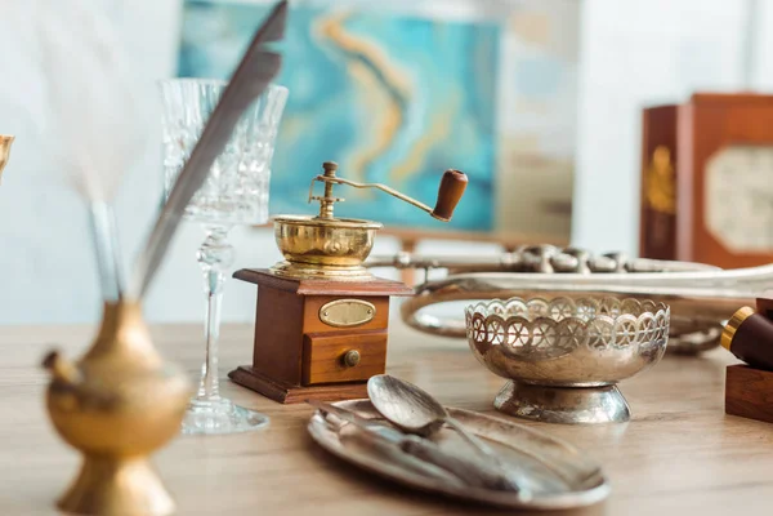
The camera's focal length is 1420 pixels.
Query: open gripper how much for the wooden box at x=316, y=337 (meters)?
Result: 0.082
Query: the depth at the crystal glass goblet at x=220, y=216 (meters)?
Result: 0.857
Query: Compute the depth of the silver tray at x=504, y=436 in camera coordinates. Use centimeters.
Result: 79.4
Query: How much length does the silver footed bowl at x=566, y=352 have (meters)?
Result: 0.118
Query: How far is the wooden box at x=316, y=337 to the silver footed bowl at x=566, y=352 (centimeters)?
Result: 16.5
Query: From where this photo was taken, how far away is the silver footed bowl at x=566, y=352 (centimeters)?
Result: 87.5
